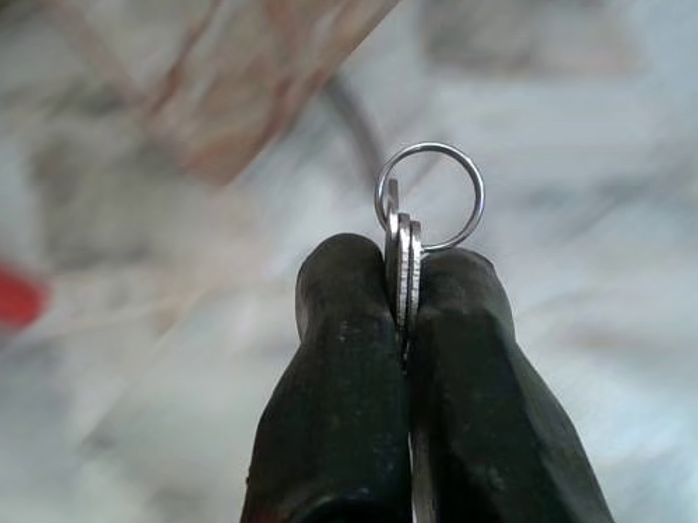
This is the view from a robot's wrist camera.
Prompt: Could you estimate how far the point at 49,469 is from the camera? Roughly is fine.
Response: about 78 cm

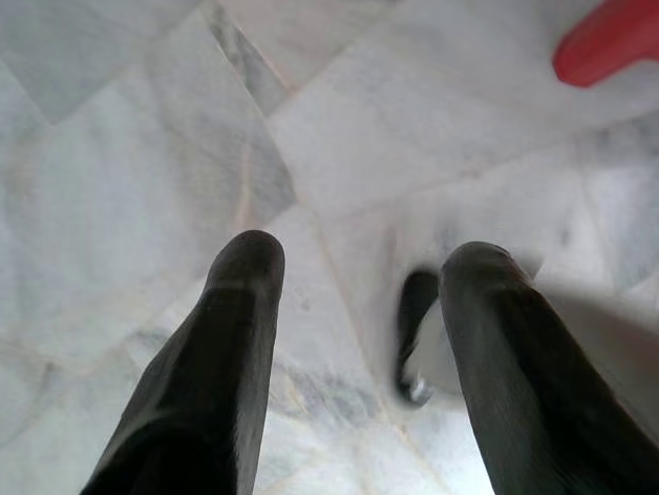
Prompt: Could you estimate how far the point at 233,11 is from the camera? Roughly is fine.
Response: about 63 cm

